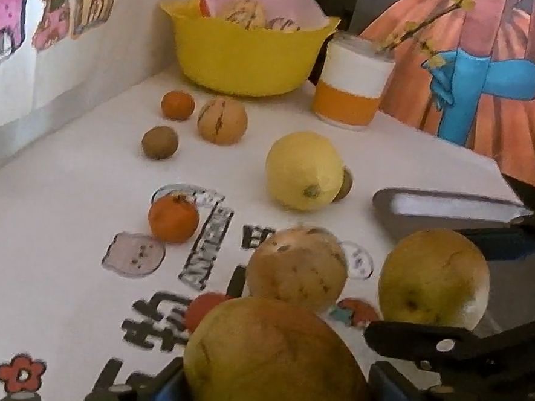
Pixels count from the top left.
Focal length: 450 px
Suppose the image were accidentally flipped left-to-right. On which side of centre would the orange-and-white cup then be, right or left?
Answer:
Left.
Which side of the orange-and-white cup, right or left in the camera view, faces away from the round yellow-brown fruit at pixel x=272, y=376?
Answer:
Right.
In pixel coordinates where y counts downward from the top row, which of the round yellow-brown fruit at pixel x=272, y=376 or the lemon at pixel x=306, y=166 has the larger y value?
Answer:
The round yellow-brown fruit.
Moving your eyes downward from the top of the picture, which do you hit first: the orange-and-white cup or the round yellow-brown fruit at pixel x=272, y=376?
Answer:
The orange-and-white cup.
